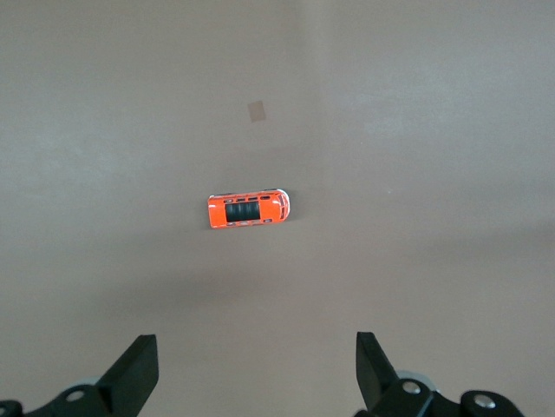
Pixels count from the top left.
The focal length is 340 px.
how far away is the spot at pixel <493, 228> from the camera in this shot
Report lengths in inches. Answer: 21.3 inches
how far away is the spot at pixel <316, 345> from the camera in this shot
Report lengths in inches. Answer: 22.7 inches
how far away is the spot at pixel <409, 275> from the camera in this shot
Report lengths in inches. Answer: 21.9 inches
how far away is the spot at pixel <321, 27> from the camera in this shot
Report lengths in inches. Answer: 19.8 inches
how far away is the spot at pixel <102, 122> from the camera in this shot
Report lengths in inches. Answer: 20.8 inches
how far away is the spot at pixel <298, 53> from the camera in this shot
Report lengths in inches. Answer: 20.0 inches
